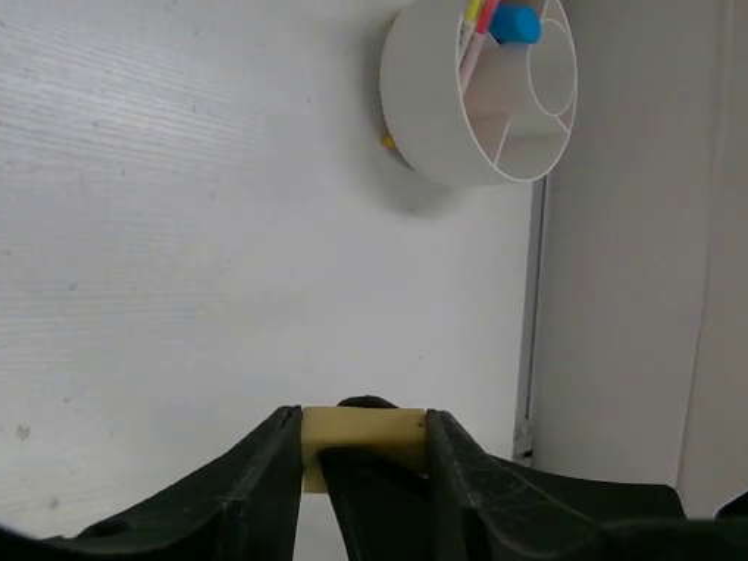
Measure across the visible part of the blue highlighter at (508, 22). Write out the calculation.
Physical span ≈ 3.2 cm
Endpoints: (491, 21), (540, 25)
Span in pixels = sqrt((540 - 491)^2 + (25 - 21)^2) = 49 px
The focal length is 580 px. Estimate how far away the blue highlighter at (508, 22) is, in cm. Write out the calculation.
Distance = focal length * physical span / span in pixels = 580 * 3.2 / 49 = 37.9 cm
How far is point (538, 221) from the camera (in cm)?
64.5
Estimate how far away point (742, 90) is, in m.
0.54
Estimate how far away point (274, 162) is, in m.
0.39
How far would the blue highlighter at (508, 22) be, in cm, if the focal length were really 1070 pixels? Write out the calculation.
Distance = focal length * physical span / span in pixels = 1070 * 3.2 / 49 = 69.9 cm
